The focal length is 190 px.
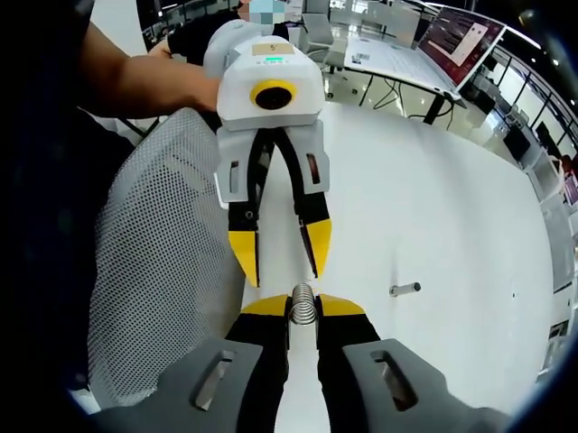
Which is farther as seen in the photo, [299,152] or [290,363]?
[290,363]

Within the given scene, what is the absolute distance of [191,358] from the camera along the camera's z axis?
45 millimetres

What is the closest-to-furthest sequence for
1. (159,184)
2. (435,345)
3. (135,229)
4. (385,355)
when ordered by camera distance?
(385,355), (135,229), (159,184), (435,345)

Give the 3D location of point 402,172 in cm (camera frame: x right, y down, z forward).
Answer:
(20.2, -8.0, 32.0)

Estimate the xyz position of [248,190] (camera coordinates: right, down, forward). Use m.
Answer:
(-0.035, -0.018, 0.138)

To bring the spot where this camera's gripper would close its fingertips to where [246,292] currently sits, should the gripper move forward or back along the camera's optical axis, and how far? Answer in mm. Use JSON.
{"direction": "forward", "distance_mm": 100}

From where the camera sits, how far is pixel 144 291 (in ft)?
0.455

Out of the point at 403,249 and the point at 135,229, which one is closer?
the point at 135,229

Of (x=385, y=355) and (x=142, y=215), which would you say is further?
(x=142, y=215)

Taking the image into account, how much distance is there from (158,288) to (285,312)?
6.27 inches

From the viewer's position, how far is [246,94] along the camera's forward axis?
0.317ft

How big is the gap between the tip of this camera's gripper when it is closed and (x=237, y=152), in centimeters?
12.0

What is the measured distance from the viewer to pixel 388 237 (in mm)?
261

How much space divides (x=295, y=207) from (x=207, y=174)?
5.11 inches

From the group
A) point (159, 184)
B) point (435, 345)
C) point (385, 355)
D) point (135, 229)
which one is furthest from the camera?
point (435, 345)

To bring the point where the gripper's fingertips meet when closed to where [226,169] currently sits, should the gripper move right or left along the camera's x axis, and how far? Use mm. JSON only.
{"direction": "left", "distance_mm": 57}

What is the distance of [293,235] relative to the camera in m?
0.263

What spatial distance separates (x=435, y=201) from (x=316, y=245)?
0.292m

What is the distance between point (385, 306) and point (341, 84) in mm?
2512

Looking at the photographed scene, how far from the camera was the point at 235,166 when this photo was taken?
0.451 ft

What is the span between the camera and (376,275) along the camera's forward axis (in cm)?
23.6

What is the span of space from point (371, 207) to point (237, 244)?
0.720 ft

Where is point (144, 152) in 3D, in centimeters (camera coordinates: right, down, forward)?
(-14.3, -5.9, 13.1)

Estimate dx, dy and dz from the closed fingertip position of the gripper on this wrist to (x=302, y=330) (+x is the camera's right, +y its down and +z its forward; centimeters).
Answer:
(0.3, 8.1, 7.9)

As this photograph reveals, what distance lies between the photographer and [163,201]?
0.532 feet

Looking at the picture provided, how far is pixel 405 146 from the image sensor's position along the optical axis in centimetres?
35.7

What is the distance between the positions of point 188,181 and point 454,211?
445 millimetres
